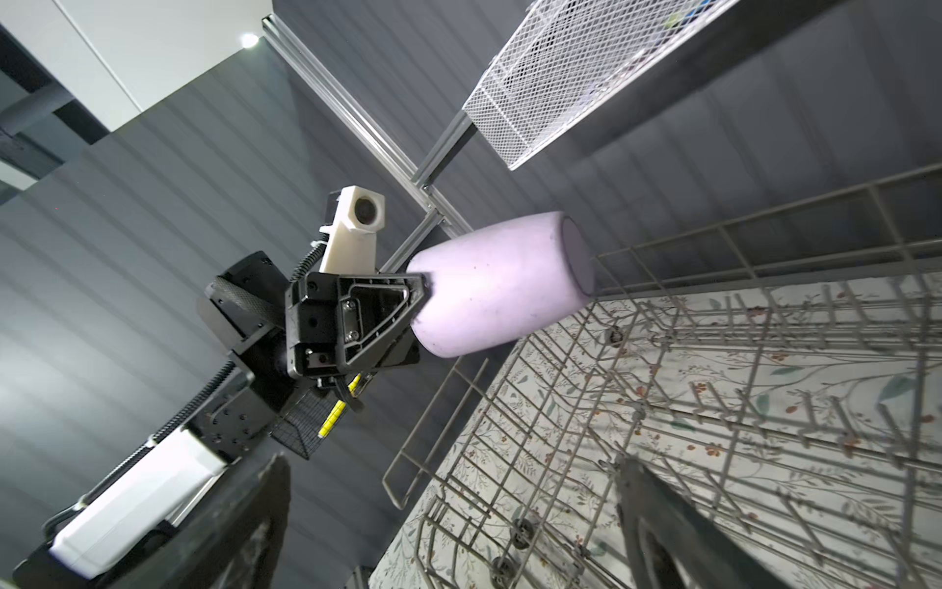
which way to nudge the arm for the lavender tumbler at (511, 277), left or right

right

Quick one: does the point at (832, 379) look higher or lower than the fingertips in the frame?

higher

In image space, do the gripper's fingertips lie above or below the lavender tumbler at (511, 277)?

below

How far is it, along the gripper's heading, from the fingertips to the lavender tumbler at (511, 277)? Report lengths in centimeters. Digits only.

10.3

